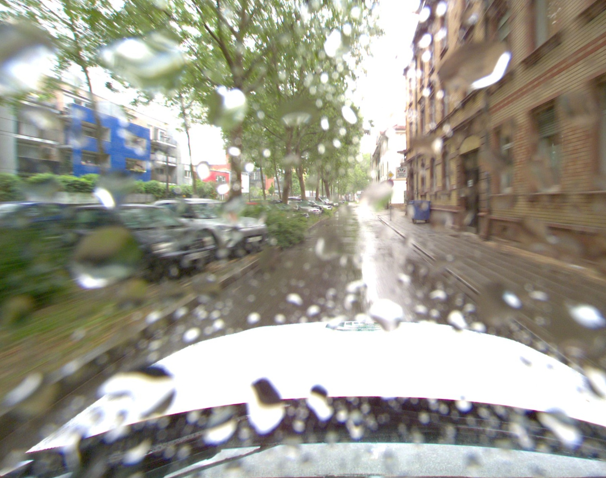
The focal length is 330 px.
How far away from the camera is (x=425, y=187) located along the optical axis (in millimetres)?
19247

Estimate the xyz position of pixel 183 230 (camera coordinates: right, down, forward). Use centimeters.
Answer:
(-222, -20, 667)

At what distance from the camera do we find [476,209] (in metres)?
12.6

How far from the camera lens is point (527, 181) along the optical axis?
748 centimetres

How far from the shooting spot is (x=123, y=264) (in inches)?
274

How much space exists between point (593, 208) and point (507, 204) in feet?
11.1

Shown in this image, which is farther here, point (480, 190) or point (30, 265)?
point (480, 190)

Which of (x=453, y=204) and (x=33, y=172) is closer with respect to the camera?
(x=453, y=204)

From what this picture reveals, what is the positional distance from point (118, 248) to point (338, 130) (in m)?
25.3

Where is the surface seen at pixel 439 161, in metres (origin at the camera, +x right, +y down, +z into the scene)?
(6.98, -3.87, 15.54)

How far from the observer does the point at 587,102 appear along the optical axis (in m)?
5.20

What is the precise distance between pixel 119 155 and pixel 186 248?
123 ft

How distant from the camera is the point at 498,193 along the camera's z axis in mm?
9101

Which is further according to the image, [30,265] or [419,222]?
[419,222]

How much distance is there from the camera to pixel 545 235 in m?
7.09

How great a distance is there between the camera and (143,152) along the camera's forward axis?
1672 inches

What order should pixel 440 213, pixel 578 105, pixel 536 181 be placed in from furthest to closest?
pixel 440 213 > pixel 536 181 > pixel 578 105

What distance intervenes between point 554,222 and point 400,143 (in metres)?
34.5

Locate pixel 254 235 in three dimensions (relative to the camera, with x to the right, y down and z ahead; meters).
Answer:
(-1.25, -0.14, 9.37)

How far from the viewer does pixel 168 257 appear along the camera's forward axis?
6.72 meters

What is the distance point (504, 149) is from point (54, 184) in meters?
30.7

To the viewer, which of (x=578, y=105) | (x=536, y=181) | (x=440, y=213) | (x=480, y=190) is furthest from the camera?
(x=440, y=213)

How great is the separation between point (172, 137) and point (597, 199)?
52367 mm
